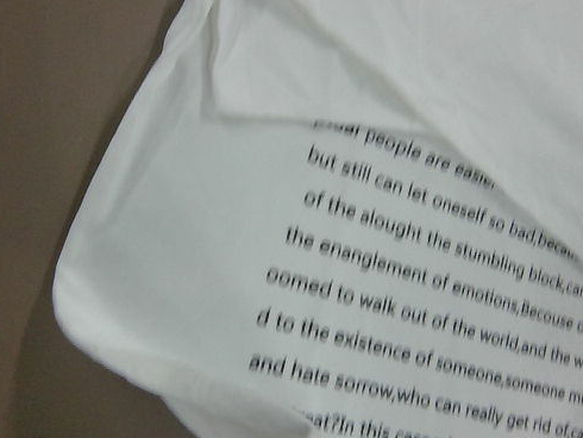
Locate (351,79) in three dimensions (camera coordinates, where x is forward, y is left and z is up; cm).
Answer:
(32.6, -3.5, 8.3)

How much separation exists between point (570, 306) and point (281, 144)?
21.6 centimetres

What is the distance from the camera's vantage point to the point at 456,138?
34.5cm

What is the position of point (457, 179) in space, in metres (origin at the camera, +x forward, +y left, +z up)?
(0.342, -0.102, 0.025)

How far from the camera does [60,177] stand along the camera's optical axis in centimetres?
26.6

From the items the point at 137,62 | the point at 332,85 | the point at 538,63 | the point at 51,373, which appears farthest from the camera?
the point at 538,63

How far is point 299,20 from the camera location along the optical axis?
0.318m

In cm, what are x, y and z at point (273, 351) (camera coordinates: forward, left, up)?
(29.1, 1.0, -6.9)

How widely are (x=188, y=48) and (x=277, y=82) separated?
0.053m

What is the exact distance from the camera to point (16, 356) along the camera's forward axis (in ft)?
0.823

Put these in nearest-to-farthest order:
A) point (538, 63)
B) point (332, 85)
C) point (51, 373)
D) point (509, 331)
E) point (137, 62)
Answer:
1. point (51, 373)
2. point (137, 62)
3. point (332, 85)
4. point (509, 331)
5. point (538, 63)

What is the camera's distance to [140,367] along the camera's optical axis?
267 millimetres

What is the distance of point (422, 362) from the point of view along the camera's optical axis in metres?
0.320

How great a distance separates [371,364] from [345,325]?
26mm

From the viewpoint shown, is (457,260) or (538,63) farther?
(538,63)

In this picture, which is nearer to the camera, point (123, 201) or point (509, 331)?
point (123, 201)

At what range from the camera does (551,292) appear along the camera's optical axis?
14.11 inches

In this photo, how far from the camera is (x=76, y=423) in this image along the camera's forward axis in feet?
0.841

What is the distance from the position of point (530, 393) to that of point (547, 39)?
233mm

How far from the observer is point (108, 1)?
283 mm

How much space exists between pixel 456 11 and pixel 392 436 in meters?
0.263

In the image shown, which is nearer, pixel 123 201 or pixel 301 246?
pixel 123 201

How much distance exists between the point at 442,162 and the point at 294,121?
0.097m
